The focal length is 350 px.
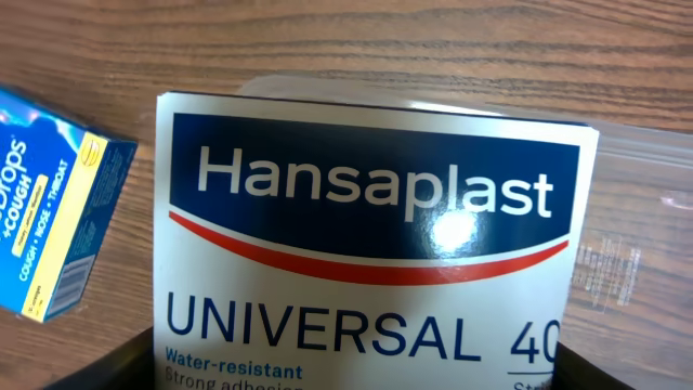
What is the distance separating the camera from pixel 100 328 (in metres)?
0.22

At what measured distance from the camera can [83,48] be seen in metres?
0.20

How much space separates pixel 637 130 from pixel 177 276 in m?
0.25

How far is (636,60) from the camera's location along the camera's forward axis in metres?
0.20

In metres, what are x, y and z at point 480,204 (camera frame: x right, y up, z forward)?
(0.023, -0.001, 0.062)

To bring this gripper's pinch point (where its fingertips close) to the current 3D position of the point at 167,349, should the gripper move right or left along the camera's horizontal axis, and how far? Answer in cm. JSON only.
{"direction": "left", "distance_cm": 3.2}

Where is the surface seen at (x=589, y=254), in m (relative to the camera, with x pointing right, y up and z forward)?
(0.146, -0.035, 0.210)

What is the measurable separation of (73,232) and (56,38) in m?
0.12

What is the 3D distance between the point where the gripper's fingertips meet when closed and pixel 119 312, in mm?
196

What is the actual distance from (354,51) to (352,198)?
16.3 cm

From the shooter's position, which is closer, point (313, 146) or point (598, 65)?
point (313, 146)

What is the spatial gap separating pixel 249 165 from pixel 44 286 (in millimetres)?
207

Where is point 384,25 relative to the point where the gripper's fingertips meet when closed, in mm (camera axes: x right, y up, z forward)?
(22, 131, 105)

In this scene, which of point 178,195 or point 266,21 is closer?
point 178,195

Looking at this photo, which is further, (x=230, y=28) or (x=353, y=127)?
(x=230, y=28)

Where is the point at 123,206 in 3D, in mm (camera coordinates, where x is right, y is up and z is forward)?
(-137, -6, 214)

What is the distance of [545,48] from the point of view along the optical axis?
19.9cm

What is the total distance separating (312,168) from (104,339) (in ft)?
0.79

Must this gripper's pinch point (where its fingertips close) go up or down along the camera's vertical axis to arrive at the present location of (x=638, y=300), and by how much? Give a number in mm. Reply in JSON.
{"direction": "down", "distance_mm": 30}

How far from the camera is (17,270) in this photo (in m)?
0.19

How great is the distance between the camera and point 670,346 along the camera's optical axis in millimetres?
214

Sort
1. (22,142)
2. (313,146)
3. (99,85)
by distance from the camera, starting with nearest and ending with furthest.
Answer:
(313,146) → (22,142) → (99,85)

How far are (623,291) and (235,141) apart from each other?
0.25 metres

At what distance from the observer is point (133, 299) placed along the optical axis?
22.0 centimetres

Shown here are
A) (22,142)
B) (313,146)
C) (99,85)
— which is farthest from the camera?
(99,85)

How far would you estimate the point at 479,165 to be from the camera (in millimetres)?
62

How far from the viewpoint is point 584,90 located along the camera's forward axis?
20.1cm
